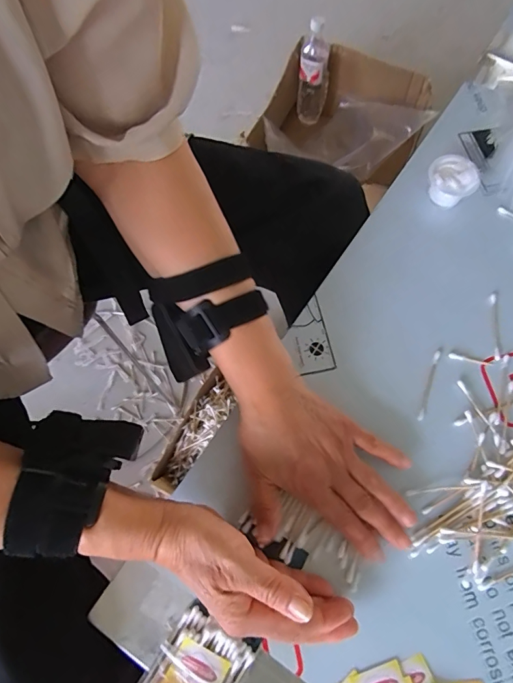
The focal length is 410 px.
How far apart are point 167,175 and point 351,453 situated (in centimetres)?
25.3

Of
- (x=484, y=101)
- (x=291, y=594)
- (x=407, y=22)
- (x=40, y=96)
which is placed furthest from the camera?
(x=407, y=22)

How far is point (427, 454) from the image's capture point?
1.138ft

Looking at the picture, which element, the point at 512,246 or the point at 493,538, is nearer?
the point at 493,538

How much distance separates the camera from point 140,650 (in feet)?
0.975

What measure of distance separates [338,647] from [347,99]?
1.187m

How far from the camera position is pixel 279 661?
0.291 meters

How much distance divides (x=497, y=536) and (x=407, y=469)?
3.46 inches

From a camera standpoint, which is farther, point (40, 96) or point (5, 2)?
point (40, 96)

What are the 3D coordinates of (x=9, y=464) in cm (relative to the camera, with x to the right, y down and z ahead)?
(-15.4, 7.9, 26.1)

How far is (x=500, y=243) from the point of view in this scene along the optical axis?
1.463 feet

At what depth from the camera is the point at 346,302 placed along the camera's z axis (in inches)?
16.82

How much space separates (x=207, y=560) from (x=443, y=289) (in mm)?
348

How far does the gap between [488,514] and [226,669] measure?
241 mm

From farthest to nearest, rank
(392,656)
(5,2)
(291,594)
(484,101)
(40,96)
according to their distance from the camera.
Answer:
1. (484,101)
2. (392,656)
3. (291,594)
4. (40,96)
5. (5,2)

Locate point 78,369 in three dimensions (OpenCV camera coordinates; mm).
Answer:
(-366, 63, 868)

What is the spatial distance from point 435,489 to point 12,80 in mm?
389

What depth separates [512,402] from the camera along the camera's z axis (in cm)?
36.5

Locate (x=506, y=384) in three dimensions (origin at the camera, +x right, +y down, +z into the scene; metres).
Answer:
(0.239, 0.042, 0.373)

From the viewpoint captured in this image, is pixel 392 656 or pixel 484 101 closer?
pixel 392 656

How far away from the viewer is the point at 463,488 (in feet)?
1.082

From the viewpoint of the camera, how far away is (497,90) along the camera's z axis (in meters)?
0.531

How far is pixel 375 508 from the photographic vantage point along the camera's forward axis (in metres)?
0.316
